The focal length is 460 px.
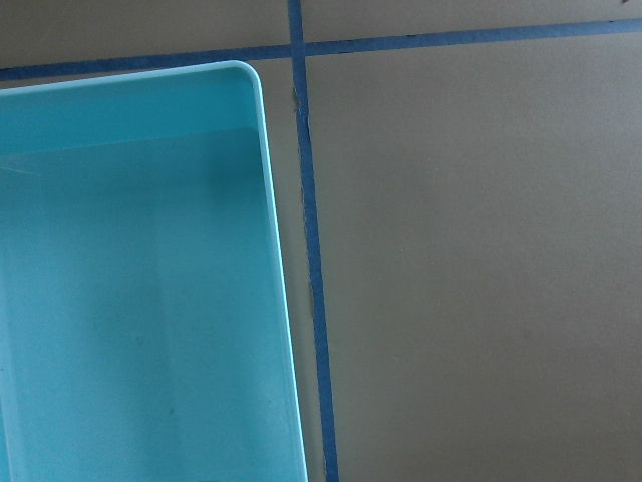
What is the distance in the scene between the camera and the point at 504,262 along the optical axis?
1.192ft

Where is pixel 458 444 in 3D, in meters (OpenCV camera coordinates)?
(0.107, 0.160, 0.363)

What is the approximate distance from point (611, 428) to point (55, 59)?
1.709 ft

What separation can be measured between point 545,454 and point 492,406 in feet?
0.19

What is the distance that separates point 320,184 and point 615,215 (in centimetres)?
23.4

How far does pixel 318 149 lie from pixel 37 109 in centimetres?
18.7

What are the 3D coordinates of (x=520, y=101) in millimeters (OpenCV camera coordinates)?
(155, -108, 363)

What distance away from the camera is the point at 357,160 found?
14.21 inches

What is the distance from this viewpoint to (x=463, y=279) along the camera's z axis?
0.36m

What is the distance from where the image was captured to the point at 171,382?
0.36 meters

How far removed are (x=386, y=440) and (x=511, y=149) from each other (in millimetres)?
247

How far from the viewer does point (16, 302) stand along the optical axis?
0.35 metres

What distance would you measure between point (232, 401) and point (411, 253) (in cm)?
18.0

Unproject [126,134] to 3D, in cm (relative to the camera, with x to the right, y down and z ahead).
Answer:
(-14.3, -7.7, 34.0)

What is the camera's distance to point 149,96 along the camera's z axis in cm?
27.9

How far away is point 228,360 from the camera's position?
35.8 centimetres

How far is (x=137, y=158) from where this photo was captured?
35.6 centimetres

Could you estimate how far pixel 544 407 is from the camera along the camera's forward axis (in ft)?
1.20
